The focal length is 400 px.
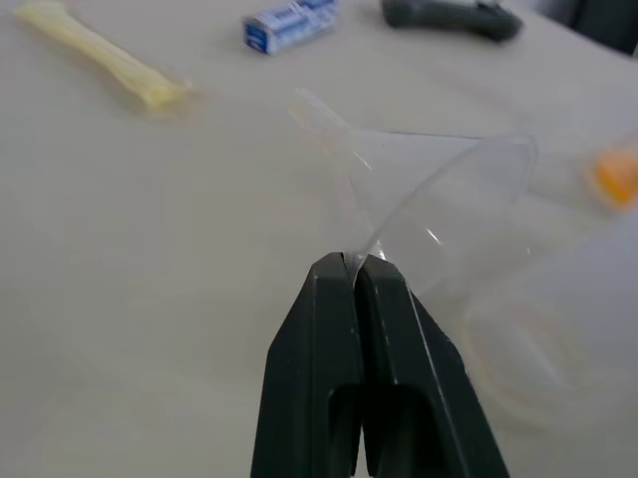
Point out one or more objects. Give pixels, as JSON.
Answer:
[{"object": "small clear funnel", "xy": [439, 194]}]

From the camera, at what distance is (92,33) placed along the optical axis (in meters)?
0.374

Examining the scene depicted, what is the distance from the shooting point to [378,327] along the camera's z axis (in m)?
0.065

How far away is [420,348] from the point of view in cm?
6.3

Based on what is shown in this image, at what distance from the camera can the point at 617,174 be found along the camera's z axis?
381 mm

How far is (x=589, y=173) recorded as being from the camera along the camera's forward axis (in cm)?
38.5

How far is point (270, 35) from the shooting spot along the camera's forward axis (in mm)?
439

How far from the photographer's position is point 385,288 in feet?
0.239
